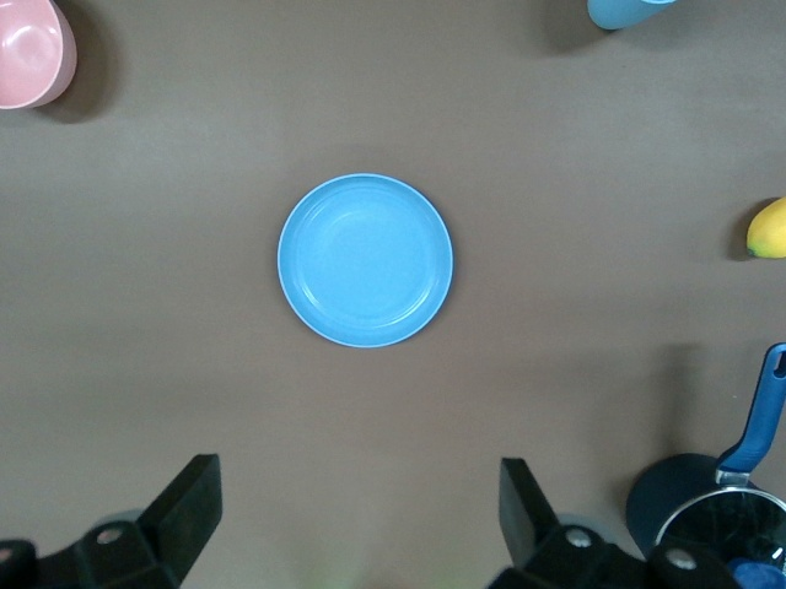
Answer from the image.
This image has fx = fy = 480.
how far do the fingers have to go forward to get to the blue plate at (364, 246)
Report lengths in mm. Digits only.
403
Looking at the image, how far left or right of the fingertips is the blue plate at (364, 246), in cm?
left 2.3
